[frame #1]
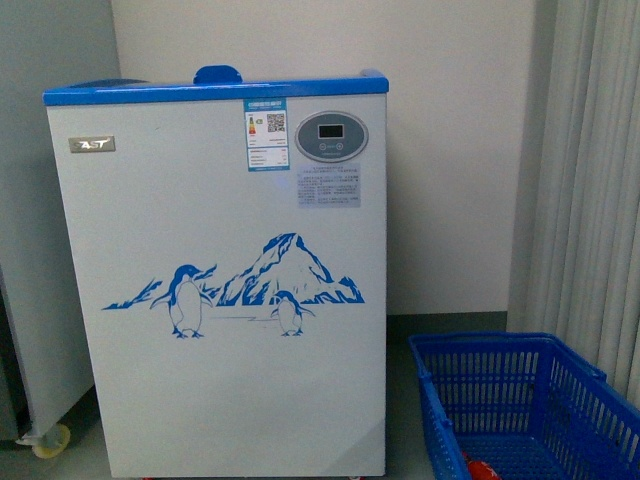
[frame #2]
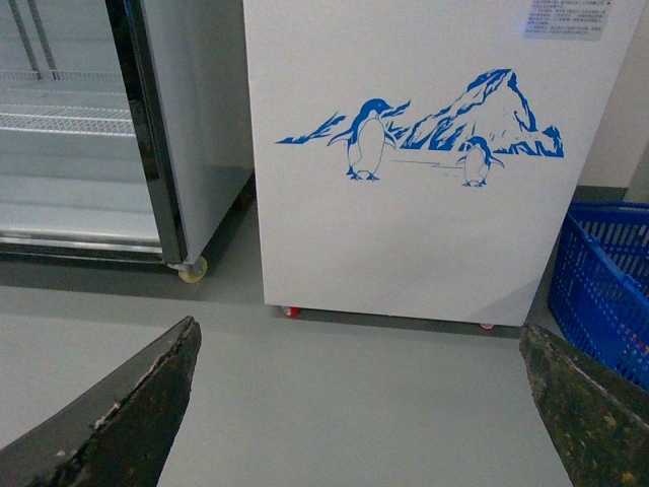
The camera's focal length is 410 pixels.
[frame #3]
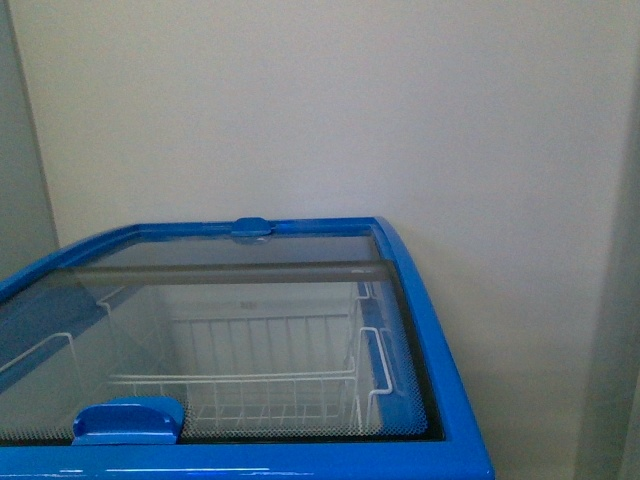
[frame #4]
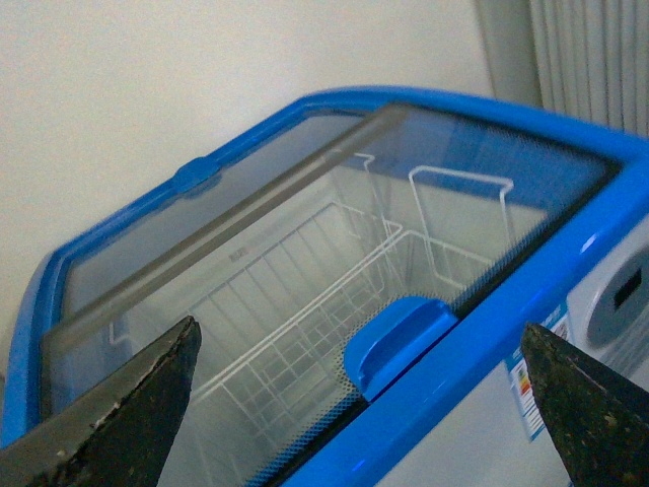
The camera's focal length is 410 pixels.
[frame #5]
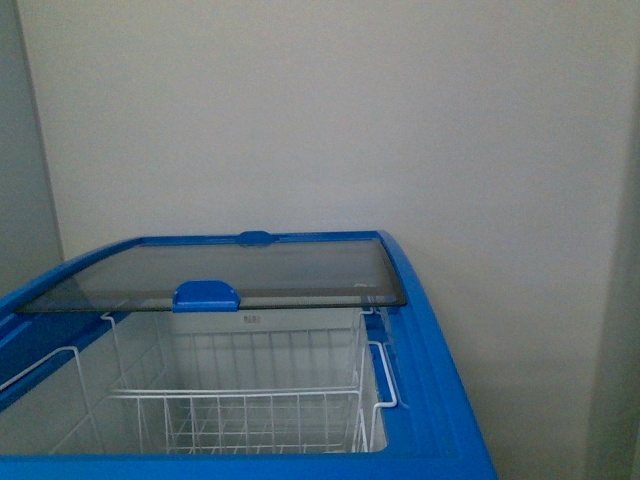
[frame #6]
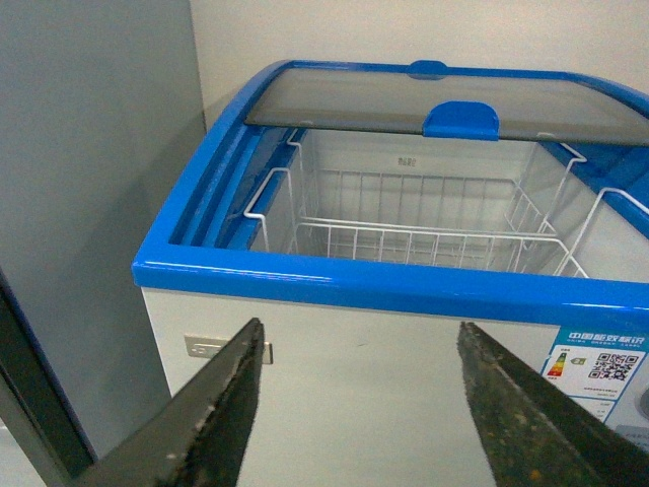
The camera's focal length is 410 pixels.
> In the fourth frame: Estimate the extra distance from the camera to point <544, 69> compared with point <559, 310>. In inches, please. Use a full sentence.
From the camera, point <544, 69> is more distant than point <559, 310> by 25.0 inches.
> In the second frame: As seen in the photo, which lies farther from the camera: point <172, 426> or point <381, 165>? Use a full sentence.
Between point <172, 426> and point <381, 165>, the object deeper in the scene is point <381, 165>.
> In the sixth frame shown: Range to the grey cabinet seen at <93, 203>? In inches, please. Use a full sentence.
The distance from the camera to the grey cabinet seen at <93, 203> is 19.0 inches.
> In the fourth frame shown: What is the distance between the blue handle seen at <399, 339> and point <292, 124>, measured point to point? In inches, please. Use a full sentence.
The segment joining the blue handle seen at <399, 339> and point <292, 124> has a length of 19.8 inches.
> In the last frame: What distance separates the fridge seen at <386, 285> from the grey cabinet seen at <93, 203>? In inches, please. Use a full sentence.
In the real scene, the fridge seen at <386, 285> and the grey cabinet seen at <93, 203> are separated by 15.3 inches, point to point.
